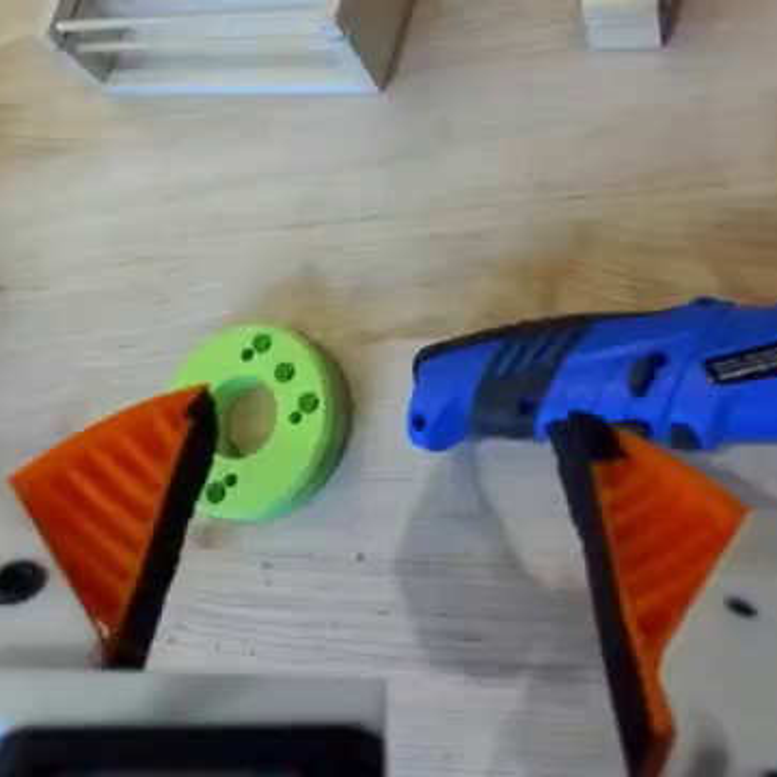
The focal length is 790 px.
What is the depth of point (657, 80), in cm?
33.2
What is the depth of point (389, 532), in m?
0.328
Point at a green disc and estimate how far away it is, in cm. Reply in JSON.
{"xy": [253, 357], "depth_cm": 36.0}
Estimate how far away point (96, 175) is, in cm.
44.9
